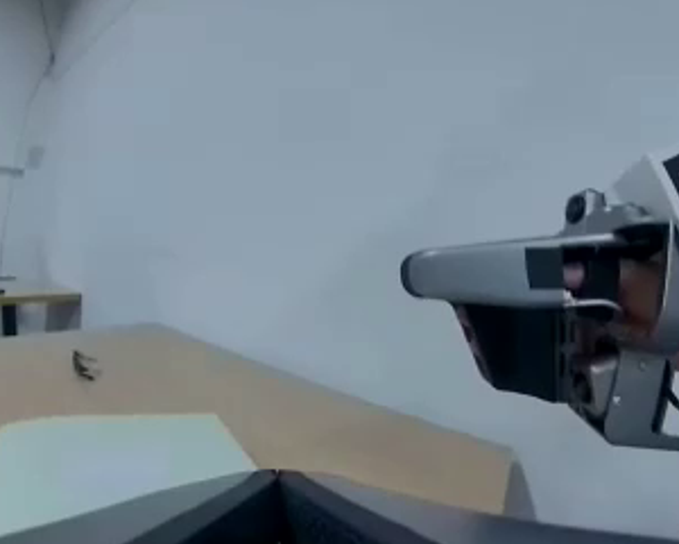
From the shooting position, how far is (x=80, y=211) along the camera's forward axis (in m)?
1.423

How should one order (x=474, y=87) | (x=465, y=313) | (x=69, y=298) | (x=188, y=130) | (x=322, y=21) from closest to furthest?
(x=465, y=313)
(x=474, y=87)
(x=322, y=21)
(x=188, y=130)
(x=69, y=298)

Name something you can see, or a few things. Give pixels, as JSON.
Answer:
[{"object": "folder", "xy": [112, 468]}]

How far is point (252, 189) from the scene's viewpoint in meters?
0.835

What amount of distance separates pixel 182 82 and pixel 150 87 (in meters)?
0.227

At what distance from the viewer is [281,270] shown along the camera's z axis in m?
0.784

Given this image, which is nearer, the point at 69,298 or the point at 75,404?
the point at 75,404

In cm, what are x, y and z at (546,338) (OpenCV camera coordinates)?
(12.9, 3.9, 19.9)

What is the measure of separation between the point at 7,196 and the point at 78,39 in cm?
122.5

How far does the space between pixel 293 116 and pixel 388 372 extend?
1.995ft

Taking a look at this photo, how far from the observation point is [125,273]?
1.164m

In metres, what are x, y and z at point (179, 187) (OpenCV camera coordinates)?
(-0.489, -0.275, 0.986)

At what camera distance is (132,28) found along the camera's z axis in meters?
1.219

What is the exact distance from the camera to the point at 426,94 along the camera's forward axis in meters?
0.629

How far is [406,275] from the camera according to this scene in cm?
19.2

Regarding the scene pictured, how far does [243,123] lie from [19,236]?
2339 mm

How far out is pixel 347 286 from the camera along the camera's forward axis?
70.0cm

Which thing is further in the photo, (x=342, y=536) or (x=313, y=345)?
(x=313, y=345)
